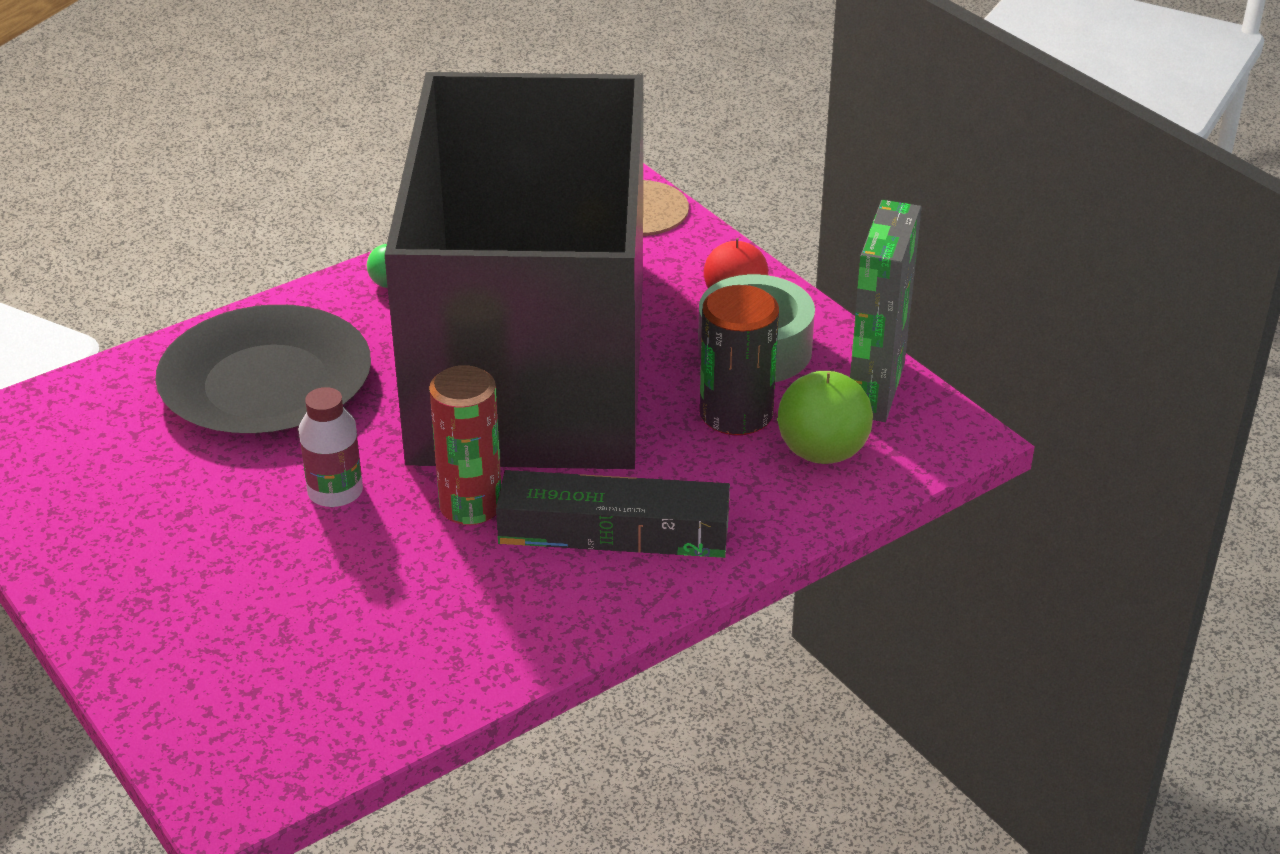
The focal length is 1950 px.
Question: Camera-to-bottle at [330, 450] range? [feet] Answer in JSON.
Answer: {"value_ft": 5.3}

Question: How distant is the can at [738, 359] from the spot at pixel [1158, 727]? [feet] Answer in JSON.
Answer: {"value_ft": 2.7}

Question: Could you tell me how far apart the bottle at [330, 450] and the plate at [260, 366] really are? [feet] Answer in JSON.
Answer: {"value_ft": 0.7}

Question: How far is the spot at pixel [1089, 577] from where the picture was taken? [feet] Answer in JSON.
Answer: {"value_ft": 7.2}

